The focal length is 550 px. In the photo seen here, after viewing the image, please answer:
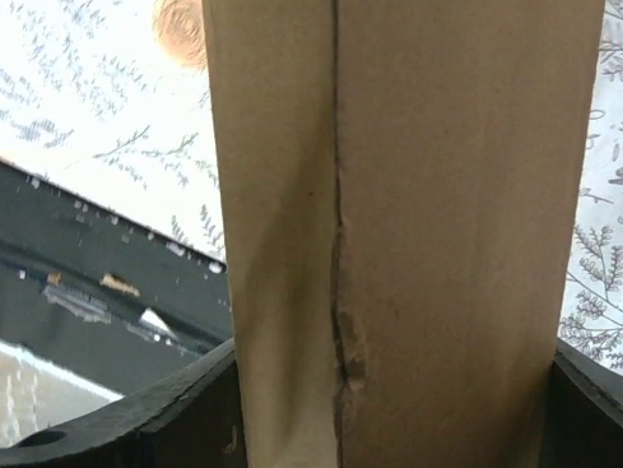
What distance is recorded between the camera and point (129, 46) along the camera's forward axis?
0.997ft

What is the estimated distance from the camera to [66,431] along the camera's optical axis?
0.270ft

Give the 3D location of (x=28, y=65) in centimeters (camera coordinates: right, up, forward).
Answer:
(-14.7, 8.8, 32.2)

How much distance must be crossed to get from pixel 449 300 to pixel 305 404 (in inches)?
1.53

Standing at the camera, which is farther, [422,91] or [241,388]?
[241,388]

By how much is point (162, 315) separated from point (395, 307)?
0.279 meters

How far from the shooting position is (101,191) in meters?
0.337

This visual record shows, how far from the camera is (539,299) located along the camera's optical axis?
108 mm

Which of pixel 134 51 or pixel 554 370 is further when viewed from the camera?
pixel 134 51

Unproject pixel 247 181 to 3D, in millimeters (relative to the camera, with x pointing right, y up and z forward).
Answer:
(-11, 10, 107)

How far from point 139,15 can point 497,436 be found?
27.0cm

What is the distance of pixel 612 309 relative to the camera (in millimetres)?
281

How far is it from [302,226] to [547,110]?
0.162 ft

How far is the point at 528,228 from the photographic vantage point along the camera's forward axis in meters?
0.102

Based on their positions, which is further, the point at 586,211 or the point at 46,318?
the point at 46,318

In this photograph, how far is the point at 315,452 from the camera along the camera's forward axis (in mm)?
117

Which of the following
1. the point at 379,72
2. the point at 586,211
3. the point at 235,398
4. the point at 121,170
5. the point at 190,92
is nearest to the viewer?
the point at 379,72

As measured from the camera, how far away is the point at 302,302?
4.22 inches

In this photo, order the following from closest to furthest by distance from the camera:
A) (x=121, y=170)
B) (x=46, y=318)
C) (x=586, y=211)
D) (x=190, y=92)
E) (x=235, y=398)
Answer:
(x=235, y=398), (x=586, y=211), (x=190, y=92), (x=121, y=170), (x=46, y=318)

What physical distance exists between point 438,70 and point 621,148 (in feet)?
0.700

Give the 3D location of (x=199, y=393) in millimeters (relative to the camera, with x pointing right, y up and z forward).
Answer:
(-19, -27, 96)

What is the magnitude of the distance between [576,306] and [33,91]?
0.319 metres

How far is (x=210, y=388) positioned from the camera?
10.0cm
